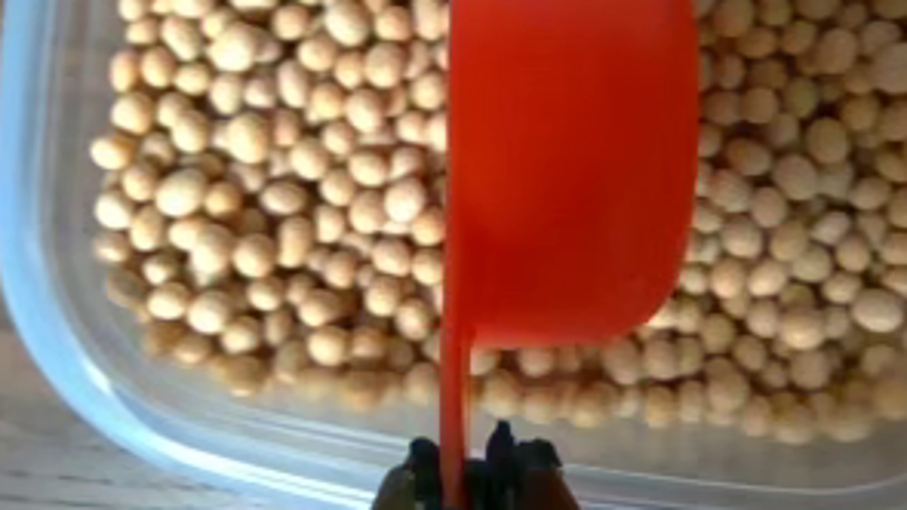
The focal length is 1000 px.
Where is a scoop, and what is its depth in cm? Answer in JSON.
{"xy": [570, 99], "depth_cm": 10.3}
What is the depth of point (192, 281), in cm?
15.5
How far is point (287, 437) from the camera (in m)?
0.145
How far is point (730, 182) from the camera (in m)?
0.161
